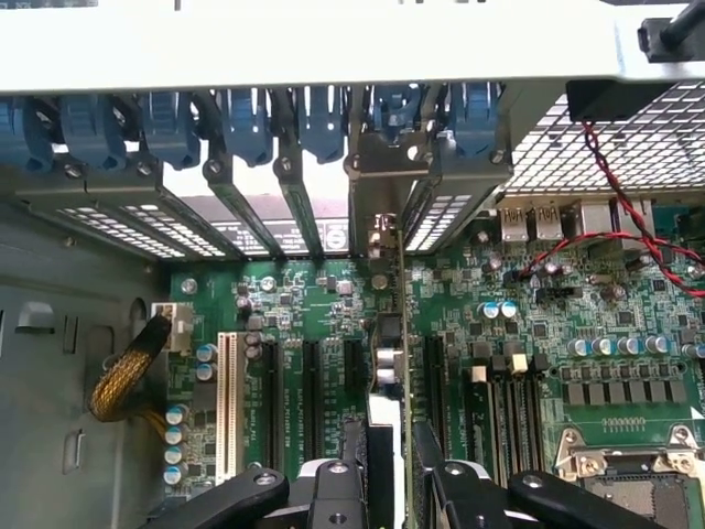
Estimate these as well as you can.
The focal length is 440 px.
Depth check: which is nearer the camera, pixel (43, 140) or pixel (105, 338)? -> pixel (43, 140)
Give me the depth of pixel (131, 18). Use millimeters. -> approximately 85 mm
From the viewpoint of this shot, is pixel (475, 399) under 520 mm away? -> yep
